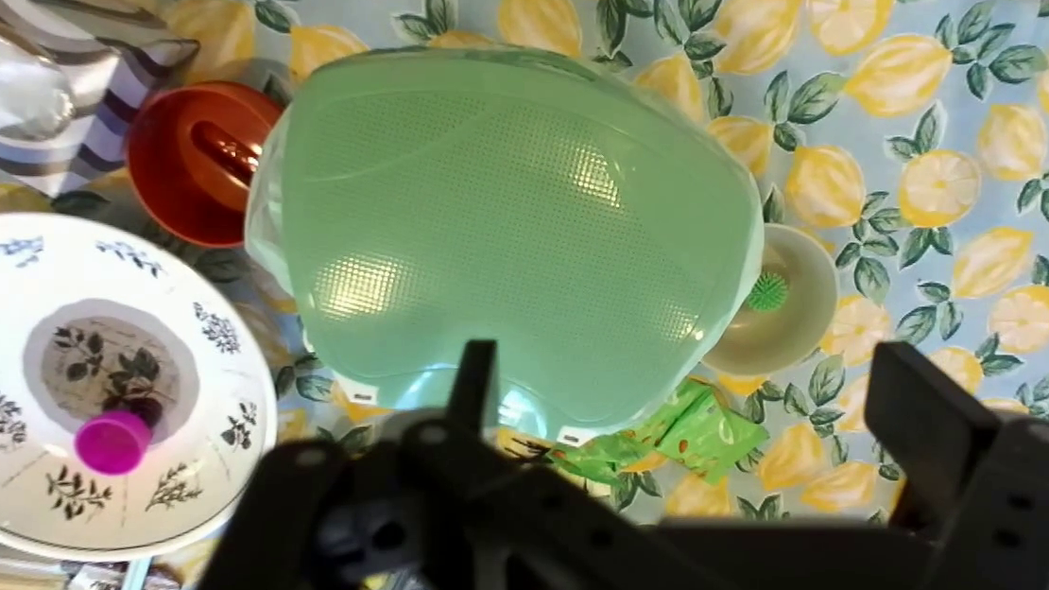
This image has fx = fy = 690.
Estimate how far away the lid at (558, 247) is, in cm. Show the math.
Physical size ≈ 28.1 cm
Opposite edges: (284, 193), (750, 285)
Size in pixels = √((750 − 284)² + (285 − 193)²) = 475 px
Depth = focal length × physical size ÷ size in pixels = 690 × 28.1 ÷ 475 = 40.8 cm
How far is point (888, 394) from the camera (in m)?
0.15
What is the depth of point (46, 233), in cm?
57.7
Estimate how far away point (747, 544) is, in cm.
9.3
